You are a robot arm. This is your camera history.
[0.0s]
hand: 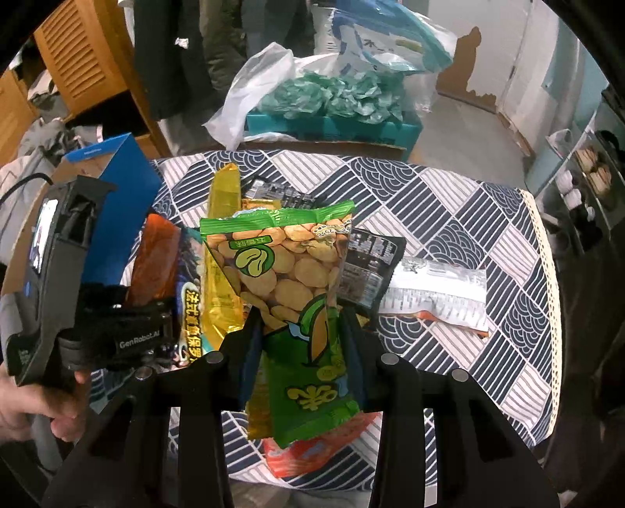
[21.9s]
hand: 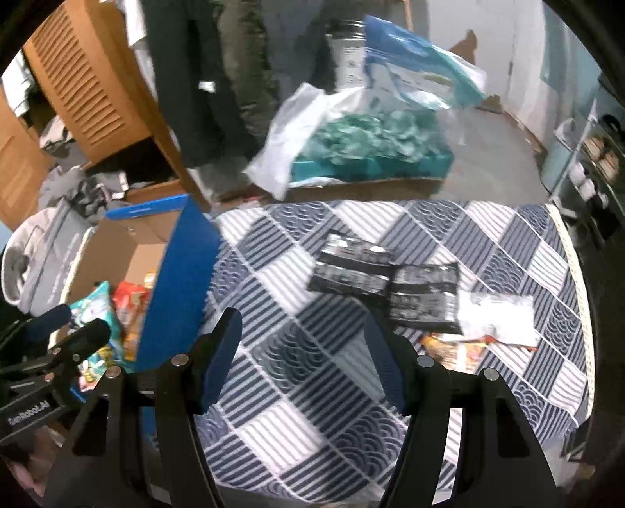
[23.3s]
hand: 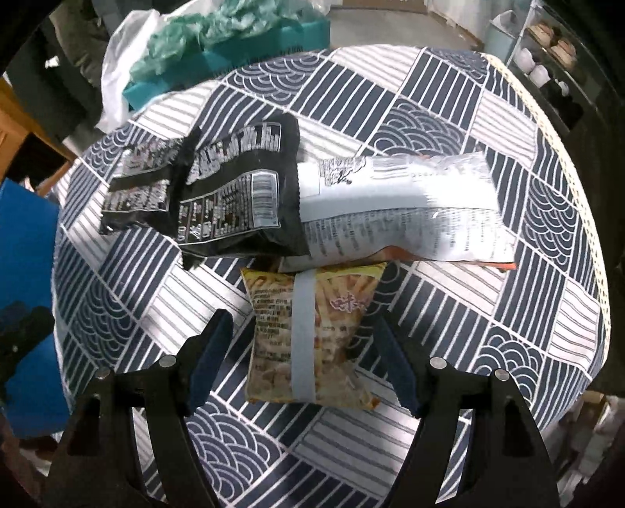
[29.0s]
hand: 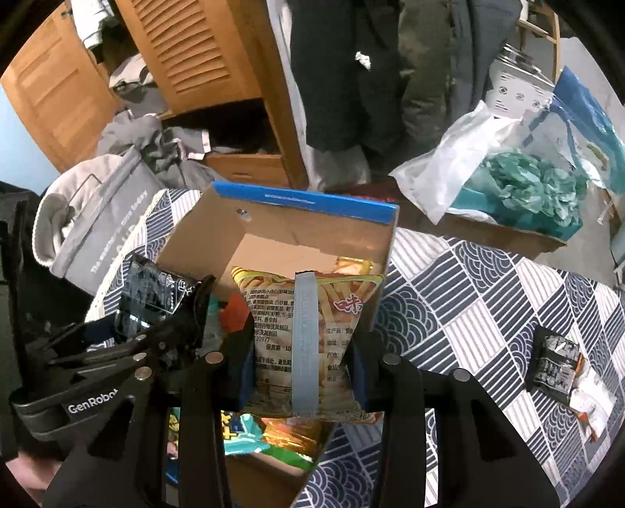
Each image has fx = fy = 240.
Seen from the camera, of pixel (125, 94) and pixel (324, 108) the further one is pixel (125, 94).
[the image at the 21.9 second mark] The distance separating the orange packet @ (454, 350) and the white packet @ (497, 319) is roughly 6.8 cm.
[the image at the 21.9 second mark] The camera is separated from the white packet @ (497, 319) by 20.0 cm.
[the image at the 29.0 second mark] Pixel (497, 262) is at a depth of 24.1 cm.
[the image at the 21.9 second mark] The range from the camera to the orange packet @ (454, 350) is 20.2 cm.
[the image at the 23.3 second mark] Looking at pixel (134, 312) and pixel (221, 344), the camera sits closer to pixel (221, 344).
